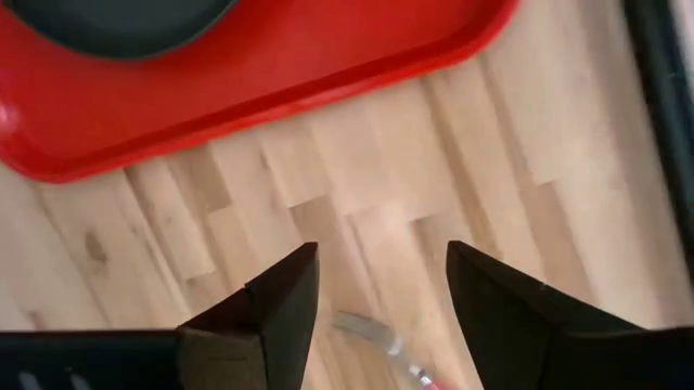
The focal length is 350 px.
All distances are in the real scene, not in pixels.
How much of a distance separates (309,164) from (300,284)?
0.217m

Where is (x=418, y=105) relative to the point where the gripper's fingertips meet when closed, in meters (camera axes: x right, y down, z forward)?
(0.040, -0.088, 0.161)

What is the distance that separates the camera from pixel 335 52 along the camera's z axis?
0.268 metres

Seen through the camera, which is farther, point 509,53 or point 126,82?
point 126,82

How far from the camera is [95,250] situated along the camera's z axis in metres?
0.335

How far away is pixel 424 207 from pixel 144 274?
269mm

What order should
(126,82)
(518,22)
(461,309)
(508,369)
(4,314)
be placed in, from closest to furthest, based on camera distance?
1. (508,369)
2. (461,309)
3. (518,22)
4. (126,82)
5. (4,314)

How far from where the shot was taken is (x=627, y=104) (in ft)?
0.825

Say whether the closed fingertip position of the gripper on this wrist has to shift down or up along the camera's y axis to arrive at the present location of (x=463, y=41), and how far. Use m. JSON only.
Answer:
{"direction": "up", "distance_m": 0.126}

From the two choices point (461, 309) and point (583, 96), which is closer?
point (461, 309)

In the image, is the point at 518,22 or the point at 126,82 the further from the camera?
the point at 126,82

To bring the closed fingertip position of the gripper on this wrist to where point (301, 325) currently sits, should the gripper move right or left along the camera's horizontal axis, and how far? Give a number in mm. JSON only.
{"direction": "left", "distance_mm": 22}

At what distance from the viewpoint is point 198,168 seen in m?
0.304

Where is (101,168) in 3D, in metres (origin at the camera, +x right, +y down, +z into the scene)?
(-0.212, -0.024, 0.294)

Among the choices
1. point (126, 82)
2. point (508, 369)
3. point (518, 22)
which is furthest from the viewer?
point (126, 82)

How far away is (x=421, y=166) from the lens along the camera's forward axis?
27.9 cm

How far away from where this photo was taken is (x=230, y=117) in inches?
10.89

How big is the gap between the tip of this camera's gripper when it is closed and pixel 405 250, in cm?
19.0

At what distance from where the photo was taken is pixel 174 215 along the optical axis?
0.316m

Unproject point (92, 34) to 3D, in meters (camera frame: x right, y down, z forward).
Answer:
(-0.199, -0.125, 0.268)

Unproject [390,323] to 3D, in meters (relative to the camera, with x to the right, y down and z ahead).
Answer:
(0.034, 0.112, 0.309)

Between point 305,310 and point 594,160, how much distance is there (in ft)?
0.878

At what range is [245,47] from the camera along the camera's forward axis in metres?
0.276

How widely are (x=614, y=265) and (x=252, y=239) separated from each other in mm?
298

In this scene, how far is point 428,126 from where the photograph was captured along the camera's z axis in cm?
27.2

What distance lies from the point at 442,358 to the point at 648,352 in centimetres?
29.9

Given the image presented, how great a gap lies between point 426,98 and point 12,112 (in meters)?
0.361
